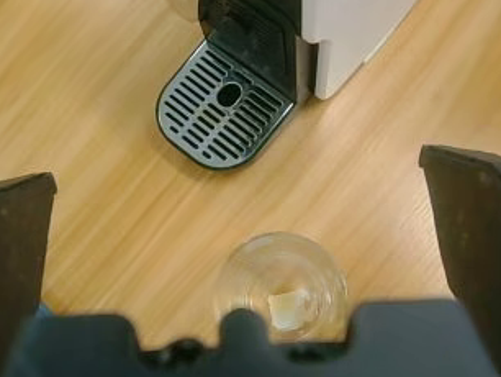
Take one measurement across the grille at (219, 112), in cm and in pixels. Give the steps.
Real size ≈ 8.1 cm
Opposite edges: (174, 79), (262, 144)
Size in the image = sqrt((262 - 174)^2 + (144 - 79)^2) = 109 px
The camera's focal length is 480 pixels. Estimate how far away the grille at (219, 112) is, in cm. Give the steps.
Distance from the camera = focal length * real size / size in the image = 480 * 8.1 / 109 = 35.7 cm
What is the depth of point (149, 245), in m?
0.36
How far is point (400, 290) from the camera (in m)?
0.33
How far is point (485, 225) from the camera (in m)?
0.10
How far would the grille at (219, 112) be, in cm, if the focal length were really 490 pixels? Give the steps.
Distance from the camera = focal length * real size / size in the image = 490 * 8.1 / 109 = 36.4 cm
